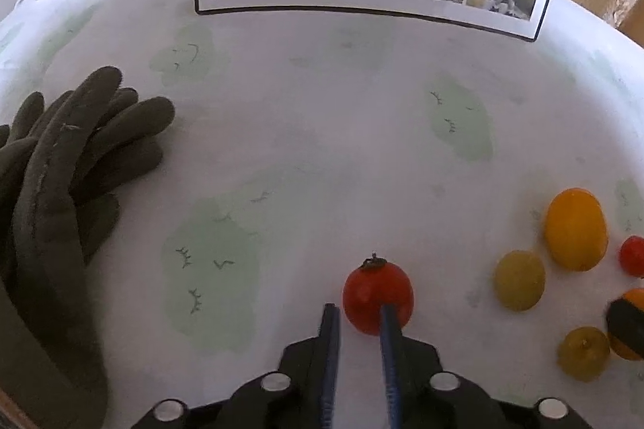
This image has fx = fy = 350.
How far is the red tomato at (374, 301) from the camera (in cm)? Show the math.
Physical span ≈ 2.8 cm
Opposite edges: (350, 322), (406, 275)
Span in pixels = sqrt((406 - 350)^2 + (322 - 275)^2) = 73 px
Depth = focal length * physical span / span in pixels = 350 * 2.8 / 73 = 13.4 cm
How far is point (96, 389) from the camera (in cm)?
10.8
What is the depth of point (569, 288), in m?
0.17
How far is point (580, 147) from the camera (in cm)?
22.0
